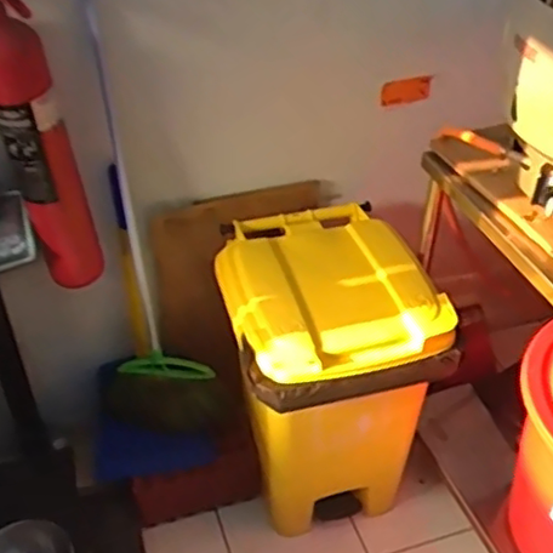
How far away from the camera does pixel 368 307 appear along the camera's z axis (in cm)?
143.6

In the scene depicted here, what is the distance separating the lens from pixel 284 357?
1.326 m

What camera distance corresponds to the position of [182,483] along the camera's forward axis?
1682 mm

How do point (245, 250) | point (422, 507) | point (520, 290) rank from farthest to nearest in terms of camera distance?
point (520, 290), point (422, 507), point (245, 250)

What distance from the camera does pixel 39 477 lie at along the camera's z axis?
61.91 inches

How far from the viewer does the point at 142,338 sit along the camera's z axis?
162.0 centimetres

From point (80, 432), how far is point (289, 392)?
619 millimetres

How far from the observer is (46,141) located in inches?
48.88

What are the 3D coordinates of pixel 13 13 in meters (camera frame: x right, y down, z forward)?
(-0.371, -0.371, 1.074)

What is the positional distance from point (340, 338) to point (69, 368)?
0.618 m

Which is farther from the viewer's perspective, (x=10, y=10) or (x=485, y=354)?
(x=485, y=354)

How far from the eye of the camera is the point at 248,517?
174.8cm

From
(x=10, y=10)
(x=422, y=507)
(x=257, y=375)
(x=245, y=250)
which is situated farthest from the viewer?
(x=422, y=507)

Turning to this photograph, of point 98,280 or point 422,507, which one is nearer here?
point 98,280

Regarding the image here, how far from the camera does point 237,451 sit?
168.1 cm

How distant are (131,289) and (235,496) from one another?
1.825 ft

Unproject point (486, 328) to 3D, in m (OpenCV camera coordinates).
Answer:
(0.572, 0.140, 2.089)

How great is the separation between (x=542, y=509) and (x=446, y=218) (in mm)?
579

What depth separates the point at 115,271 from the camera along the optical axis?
151.3 centimetres

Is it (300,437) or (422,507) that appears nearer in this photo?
(300,437)

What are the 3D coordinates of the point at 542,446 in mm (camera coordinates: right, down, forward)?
(505, 323, 1460)

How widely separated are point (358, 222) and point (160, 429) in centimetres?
62.8

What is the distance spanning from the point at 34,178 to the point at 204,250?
0.428 metres
